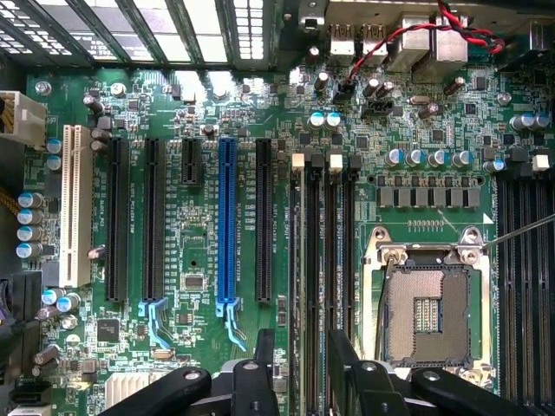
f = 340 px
I'm wondering how far the point at <323, 270> is from the point at <34, 311>. (Unit: cm) A rough figure will do.

16

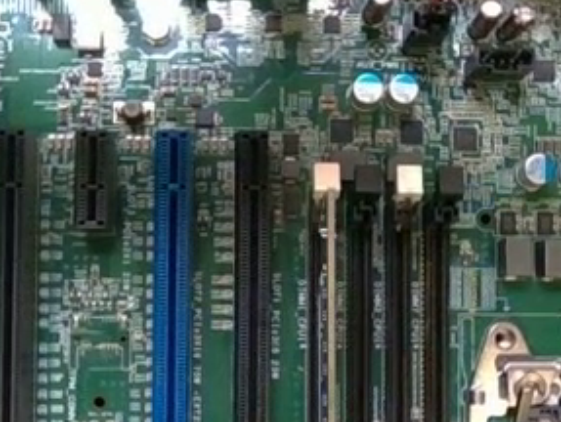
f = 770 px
I'm wondering how far the point at <425, 350> is from the point at <83, 4>. (Unit: cm) A rough figure will do.

13

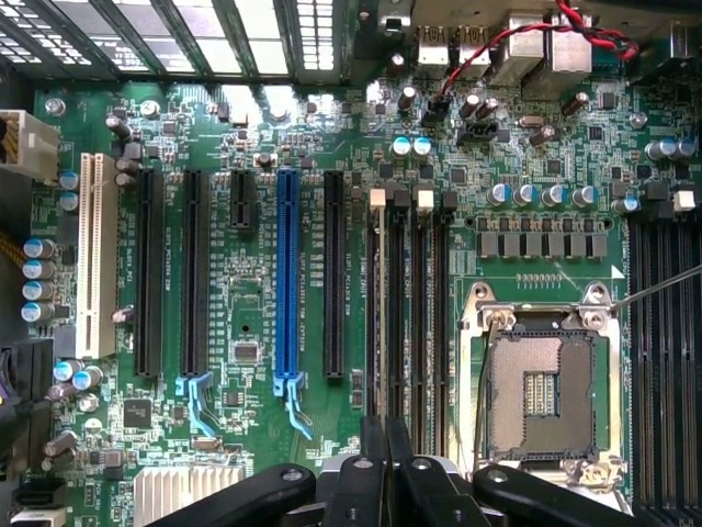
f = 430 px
I'm wondering how far the point at <313, 275> is from the point at <332, 438>. (Unit: cm) A rough figure will do.

7

